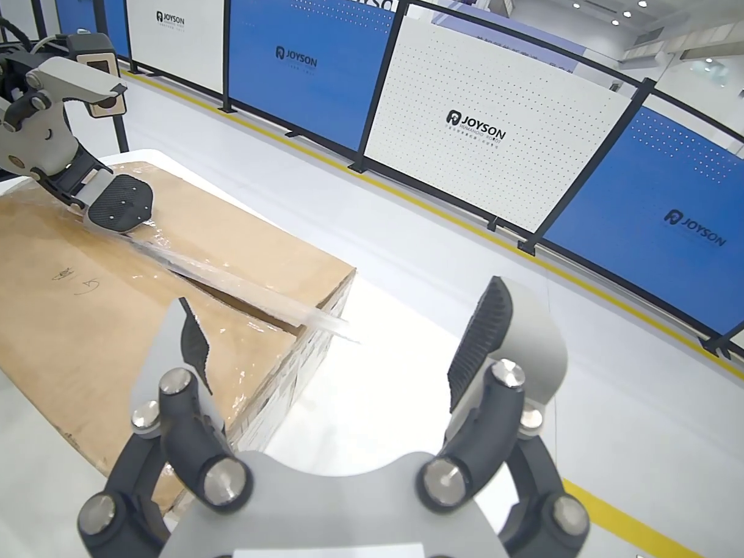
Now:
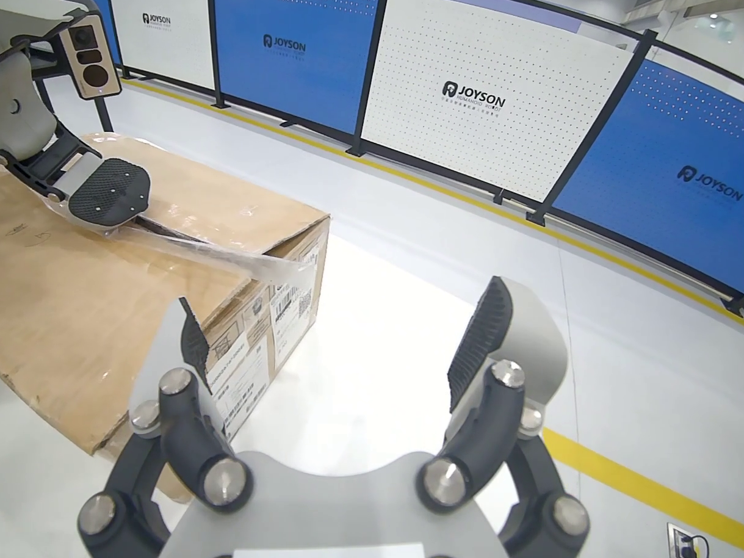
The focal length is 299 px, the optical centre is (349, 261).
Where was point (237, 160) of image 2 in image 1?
[240, 167]
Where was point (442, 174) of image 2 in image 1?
[439, 198]
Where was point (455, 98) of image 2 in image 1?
[458, 127]
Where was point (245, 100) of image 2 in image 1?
[252, 107]
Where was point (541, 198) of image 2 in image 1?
[533, 229]
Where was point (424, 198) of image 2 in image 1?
[421, 219]
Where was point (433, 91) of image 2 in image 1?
[437, 118]
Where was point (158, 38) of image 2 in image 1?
[171, 37]
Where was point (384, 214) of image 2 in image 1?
[382, 233]
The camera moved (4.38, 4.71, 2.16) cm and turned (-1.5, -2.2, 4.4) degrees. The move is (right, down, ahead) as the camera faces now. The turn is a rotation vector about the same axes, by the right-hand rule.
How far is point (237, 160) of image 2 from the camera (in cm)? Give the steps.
Match in image 1: (240, 167)
Lens distortion: small
With the camera's turn undone = (240, 167) rotated by (1.5, 2.2, -4.4) degrees = (245, 168)
Shift in x = 245 − 237 = 8 px, too small to triangulate
Depth by eye ≈ 189.1 cm
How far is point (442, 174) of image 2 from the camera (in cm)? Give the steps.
Match in image 1: (439, 198)
Lens distortion: small
With the camera's turn undone = (439, 198) rotated by (1.5, 2.2, -4.4) degrees = (447, 182)
Shift in y = 182 − 174 = 8 px, too small to triangulate
Depth by eye ≈ 230.4 cm
